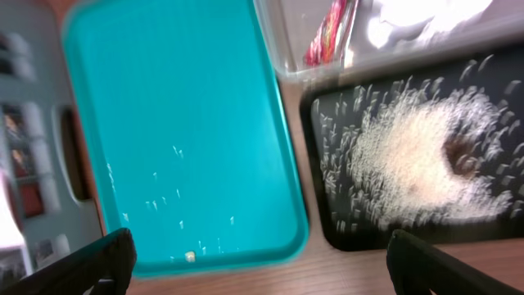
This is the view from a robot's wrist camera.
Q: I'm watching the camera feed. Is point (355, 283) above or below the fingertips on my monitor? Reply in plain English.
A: Point (355, 283) appears below the fingertips in the picture.
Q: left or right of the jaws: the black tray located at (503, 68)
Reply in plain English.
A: Relative to the end effector, the black tray located at (503, 68) falls on the right.
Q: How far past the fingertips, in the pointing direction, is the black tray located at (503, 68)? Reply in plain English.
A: The forward offset of the black tray located at (503, 68) from the gripper's fingertips along the gripper's axis is 8.1 in.
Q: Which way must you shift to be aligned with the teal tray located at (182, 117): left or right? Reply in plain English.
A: With the gripper as reference, the teal tray located at (182, 117) sits to the left.
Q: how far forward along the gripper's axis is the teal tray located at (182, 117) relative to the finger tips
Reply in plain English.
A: Depth-wise, along the approach, the teal tray located at (182, 117) lies in front of the fingers by 10.9 in.
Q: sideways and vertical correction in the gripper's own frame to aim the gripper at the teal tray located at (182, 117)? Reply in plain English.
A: Aligning the claw with the teal tray located at (182, 117) in the gripper's frame takes 4.2 in left and 1.8 in down.
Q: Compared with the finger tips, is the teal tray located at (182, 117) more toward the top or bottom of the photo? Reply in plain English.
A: The teal tray located at (182, 117) is nearer the top of the photo than the finger tips.
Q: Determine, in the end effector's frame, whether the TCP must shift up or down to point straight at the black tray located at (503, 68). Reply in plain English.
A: In the gripper's own frame, pointing straight at the black tray located at (503, 68) requires the gripper to move up.
